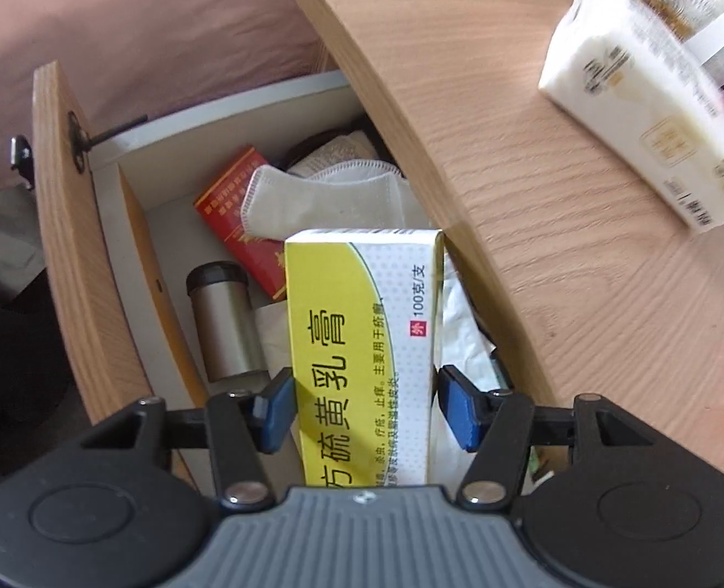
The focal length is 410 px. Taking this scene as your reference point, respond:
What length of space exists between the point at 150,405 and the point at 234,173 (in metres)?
0.247

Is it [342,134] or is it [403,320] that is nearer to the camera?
[403,320]

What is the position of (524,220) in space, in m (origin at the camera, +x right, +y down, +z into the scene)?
(0.089, -0.040, 0.209)

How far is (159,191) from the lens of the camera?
28.7 centimetres

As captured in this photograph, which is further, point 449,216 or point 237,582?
point 449,216

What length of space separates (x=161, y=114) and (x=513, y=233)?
1.172 feet

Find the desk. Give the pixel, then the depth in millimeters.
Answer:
(552, 202), 218 millimeters

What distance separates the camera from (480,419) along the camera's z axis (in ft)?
0.302

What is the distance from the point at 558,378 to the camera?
0.628 ft

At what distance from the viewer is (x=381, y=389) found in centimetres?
12.2

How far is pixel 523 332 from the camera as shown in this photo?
19.5 cm

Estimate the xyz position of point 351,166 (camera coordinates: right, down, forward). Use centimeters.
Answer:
(-0.8, -9.5, 29.4)

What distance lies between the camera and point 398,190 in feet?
0.962

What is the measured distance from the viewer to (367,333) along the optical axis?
120mm

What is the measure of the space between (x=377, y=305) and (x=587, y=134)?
230mm

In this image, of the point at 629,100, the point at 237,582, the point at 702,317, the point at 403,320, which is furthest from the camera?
the point at 702,317

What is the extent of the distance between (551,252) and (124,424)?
21.3cm

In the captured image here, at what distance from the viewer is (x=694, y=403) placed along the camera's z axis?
0.211 m
